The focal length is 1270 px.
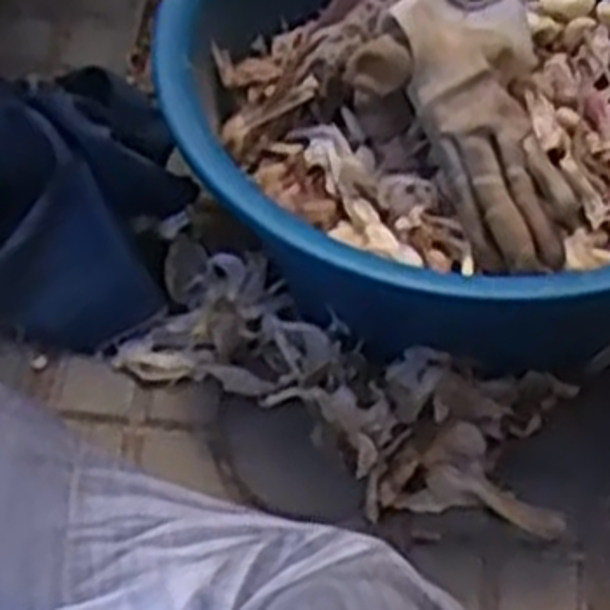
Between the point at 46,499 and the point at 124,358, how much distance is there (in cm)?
22.1

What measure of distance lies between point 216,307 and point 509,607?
23.1 cm

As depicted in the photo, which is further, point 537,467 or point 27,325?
point 27,325

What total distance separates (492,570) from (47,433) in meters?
0.233

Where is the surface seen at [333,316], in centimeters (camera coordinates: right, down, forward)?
(1.6, 0.6, 68.5)

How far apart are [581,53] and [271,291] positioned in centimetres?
22.7

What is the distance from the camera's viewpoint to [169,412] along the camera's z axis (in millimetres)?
698

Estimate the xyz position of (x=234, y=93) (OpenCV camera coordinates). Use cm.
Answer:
(-3.8, -11.5, 71.4)

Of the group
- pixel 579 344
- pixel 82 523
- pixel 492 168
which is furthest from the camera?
pixel 579 344

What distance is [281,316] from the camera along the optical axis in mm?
716

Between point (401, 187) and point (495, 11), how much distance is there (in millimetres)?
134

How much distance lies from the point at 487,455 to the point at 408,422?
4.7cm

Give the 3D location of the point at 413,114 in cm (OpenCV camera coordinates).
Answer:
(5.6, -9.7, 65.8)

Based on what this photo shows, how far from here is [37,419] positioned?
0.570m

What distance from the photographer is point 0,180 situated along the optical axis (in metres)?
0.729

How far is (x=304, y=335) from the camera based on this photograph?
68.1 centimetres

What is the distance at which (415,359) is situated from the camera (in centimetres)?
65.3

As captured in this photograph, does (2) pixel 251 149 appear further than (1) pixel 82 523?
Yes

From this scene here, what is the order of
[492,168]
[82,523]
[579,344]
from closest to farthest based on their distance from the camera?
[82,523] → [492,168] → [579,344]

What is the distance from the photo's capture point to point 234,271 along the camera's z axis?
720 mm

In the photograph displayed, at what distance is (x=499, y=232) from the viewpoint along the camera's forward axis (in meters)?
0.620

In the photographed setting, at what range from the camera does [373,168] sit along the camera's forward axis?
69.1cm

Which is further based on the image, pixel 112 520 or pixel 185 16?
pixel 185 16
